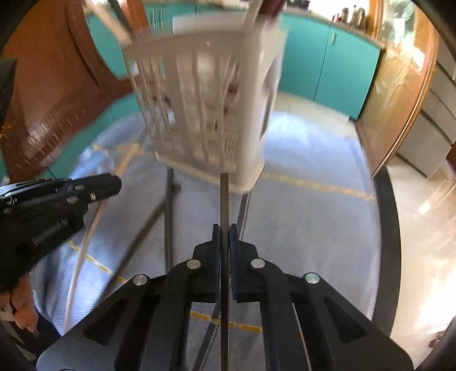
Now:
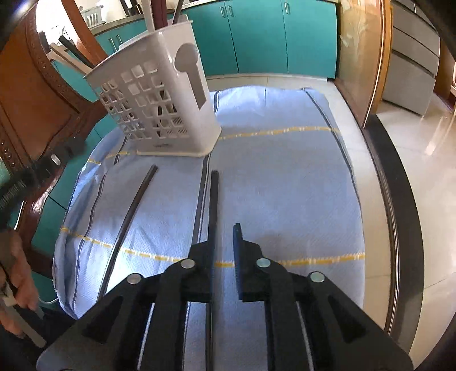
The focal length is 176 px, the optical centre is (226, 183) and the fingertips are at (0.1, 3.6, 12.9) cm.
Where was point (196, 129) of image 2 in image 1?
[249, 161]
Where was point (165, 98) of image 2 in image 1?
[228, 111]
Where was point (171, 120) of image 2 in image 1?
[224, 140]
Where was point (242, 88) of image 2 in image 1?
[289, 119]
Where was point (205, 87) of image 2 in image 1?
[270, 111]
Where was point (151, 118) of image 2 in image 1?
[196, 126]
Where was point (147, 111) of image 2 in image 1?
[194, 117]
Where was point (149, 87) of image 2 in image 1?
[212, 90]
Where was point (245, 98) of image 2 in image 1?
[292, 133]
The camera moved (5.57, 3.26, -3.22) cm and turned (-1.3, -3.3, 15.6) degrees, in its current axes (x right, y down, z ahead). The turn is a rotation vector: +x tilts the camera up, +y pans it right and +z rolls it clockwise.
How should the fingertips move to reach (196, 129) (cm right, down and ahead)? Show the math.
In image 1: (249, 161)
Lens distortion: small
With the camera's turn undone = (249, 161) rotated by (1.3, 3.3, -15.6) degrees = (252, 150)
Shift in x = 252 - 196 = 56 px
Pixels from centre = 252 - 226 = 26 px
Depth = (focal length * move right - pixels from centre * move ahead) / shift = (176 * 5.57 - 26 * (-3.22)) / 56 = (980.32 - (-83.72)) / 56 = 1064.04 / 56 = 19.0 cm
Right of the camera ~ -3.4 cm
Down from the camera ~ -6.1 cm
Offset = (right, down, depth) - fingertips = (-3.4, -6.1, 19.0) - (0.1, 3.6, 12.9) = (-3.5, -9.7, 6.1) cm
Would closing now pinch that exact spot? no
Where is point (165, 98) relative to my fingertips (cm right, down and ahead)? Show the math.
In image 1: (228, 111)
Lens distortion: too large to triangulate
Estimated depth ~ 15.2 cm
Right of the camera ~ -6.1 cm
Down from the camera ~ -8.5 cm
Offset = (right, down, depth) - fingertips = (-6.1, -8.5, 15.2) - (0.1, 3.6, 12.9) = (-6.2, -12.1, 2.3) cm
Would closing now pinch that exact spot? no
